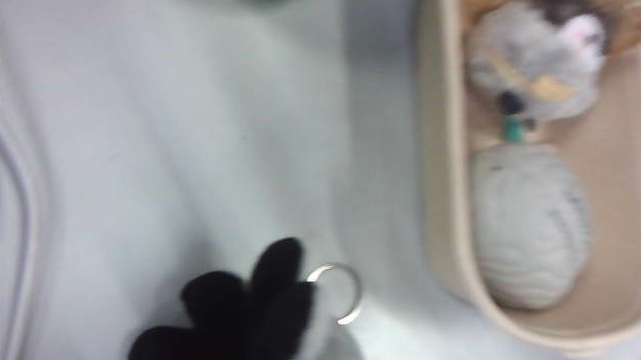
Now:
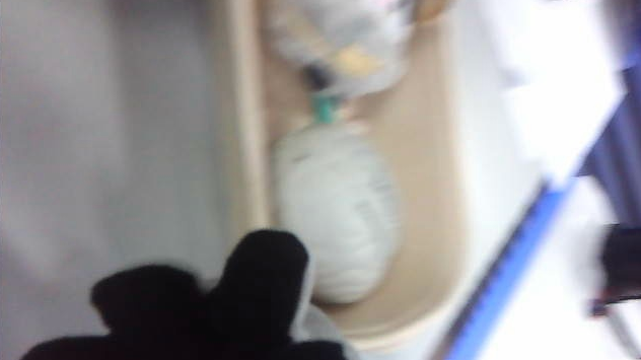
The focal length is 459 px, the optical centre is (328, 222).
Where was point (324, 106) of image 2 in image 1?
[513, 132]
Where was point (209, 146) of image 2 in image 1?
[412, 163]
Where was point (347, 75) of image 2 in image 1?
[541, 100]
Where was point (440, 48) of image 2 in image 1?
[637, 74]
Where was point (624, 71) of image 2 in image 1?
out of view
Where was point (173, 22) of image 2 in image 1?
[392, 67]
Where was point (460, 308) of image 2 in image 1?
out of view
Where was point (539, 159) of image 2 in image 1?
out of view
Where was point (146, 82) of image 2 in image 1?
[369, 113]
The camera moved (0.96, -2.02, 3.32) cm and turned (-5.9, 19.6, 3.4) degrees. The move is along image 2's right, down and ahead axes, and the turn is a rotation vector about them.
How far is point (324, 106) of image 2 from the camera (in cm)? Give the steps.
Match in image 1: (513, 132)
Lens distortion: small
With the camera's turn undone = (513, 132) rotated by (5.9, -19.6, -3.4) degrees = (343, 84)
Disparity in y = 84 - 106 = -22 px
Pixels from centre = 84 - 222 = -138 px
Depth = (focal length * move down - pixels from centre * move ahead) / disparity = (459 * (-2.02) - (-138) * 3.32) / (-22) = (-927.18 - (-458.16)) / (-22) = -469.02 / (-22) = 21.3 cm
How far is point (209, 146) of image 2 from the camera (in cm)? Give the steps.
Match in image 1: (412, 163)
Lens distortion: small
With the camera's turn undone = (412, 163) rotated by (5.9, -19.6, -3.4) degrees = (248, 114)
Disparity in x = 248 - 209 = 39 px
Pixels from centre = 248 - 328 = -80 px
Depth = (focal length * move right - pixels from centre * move ahead) / disparity = (459 * 0.96 - (-80) * 3.32) / 39 = (440.64 - (-265.6)) / 39 = 706.24 / 39 = 18.1 cm
